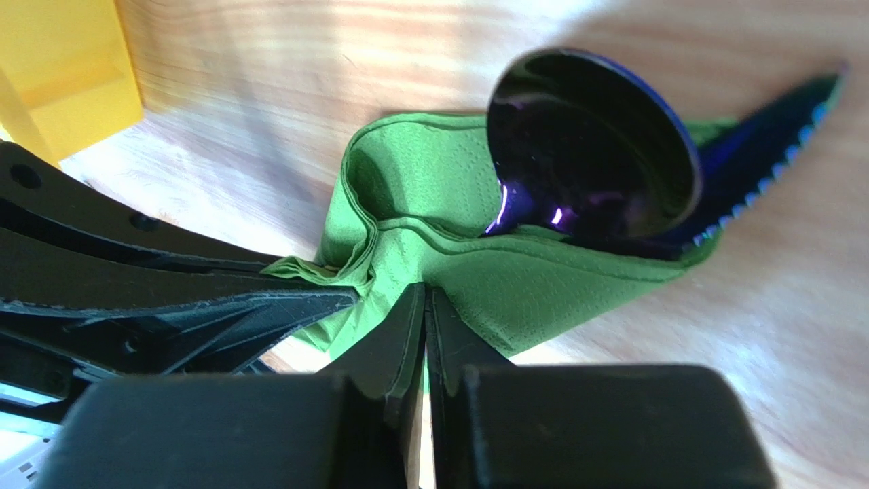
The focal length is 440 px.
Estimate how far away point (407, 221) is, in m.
0.13
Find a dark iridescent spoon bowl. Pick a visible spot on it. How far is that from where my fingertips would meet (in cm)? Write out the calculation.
Where the fingertips would meet: at (427, 293), depth ≈ 14.9 cm
Dark iridescent spoon bowl: at (593, 150), depth ≈ 8.8 cm
Forward = object depth − fingertip depth = 8.8 − 14.9 = -6.1 cm
Right of the fingertips ≈ 3.4 cm
Down from the fingertips ≈ -3.6 cm
Distance = √(forward² + right² + down²) = √((-6.1)² + 3.4² + (-3.6)²) = 7.9 cm
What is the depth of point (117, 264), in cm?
13.2
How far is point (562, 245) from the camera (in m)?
0.10
